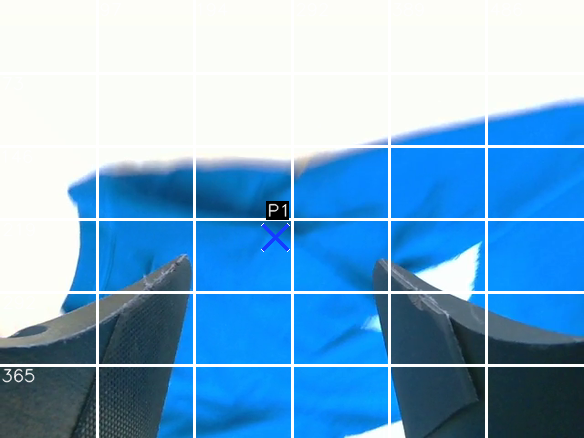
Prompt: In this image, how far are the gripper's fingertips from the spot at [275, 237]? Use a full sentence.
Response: The distance from the fingertips to the spot at [275, 237] is 15.5 cm.

